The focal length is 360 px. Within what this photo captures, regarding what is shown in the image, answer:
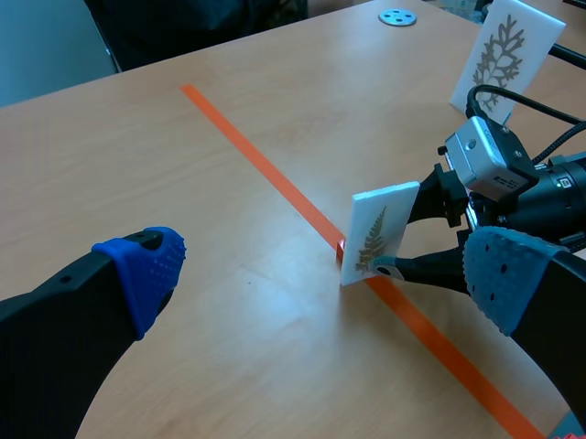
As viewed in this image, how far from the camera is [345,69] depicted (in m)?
0.60

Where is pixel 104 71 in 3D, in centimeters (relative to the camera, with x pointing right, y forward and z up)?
(-55.9, 103.9, 45.4)

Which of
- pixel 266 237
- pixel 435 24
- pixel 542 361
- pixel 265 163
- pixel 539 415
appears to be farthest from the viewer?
pixel 435 24

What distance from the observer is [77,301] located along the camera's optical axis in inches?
2.95

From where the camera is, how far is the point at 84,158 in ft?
1.44

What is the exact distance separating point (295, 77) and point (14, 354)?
0.58 metres

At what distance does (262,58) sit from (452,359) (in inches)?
21.17

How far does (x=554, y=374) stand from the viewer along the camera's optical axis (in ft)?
0.28

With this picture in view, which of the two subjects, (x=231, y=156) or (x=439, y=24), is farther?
(x=439, y=24)

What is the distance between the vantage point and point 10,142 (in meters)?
0.46

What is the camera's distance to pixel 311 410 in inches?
10.73

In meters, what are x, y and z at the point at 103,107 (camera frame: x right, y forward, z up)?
(-0.275, 0.508, 0.170)

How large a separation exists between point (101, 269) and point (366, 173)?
1.270 feet

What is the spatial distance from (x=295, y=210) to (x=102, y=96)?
357 millimetres

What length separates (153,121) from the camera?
49.0cm

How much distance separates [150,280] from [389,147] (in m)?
0.42

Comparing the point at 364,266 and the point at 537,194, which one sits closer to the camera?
the point at 537,194

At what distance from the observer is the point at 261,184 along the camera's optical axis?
1.376 ft

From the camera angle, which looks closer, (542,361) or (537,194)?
(542,361)

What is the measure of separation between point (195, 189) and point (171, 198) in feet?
0.09

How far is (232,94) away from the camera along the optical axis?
53.6cm

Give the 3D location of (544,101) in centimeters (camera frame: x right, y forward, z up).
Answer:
(38.8, 55.7, 19.8)

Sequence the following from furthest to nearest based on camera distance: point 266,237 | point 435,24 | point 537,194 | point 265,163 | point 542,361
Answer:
point 435,24 → point 265,163 → point 266,237 → point 537,194 → point 542,361
